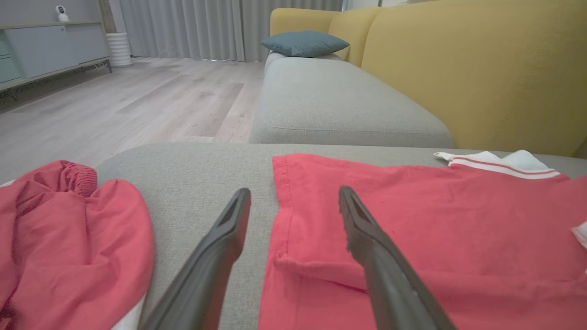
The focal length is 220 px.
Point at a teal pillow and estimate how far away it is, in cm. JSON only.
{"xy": [302, 44], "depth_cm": 148.2}
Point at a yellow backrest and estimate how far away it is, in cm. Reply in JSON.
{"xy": [482, 57], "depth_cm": 56.9}
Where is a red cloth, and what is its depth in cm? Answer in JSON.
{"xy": [76, 232], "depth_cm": 18.7}
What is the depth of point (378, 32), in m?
1.223
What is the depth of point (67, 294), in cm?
14.7
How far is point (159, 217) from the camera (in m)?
0.239
